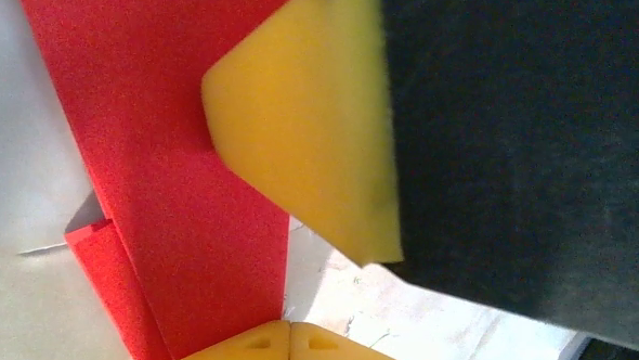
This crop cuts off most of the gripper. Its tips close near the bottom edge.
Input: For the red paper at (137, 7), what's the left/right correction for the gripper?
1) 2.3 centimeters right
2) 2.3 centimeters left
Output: 2
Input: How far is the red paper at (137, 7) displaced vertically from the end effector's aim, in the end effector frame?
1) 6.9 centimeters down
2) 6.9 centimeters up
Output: 2
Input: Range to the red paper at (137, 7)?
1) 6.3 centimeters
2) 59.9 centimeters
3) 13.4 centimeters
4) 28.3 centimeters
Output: 1
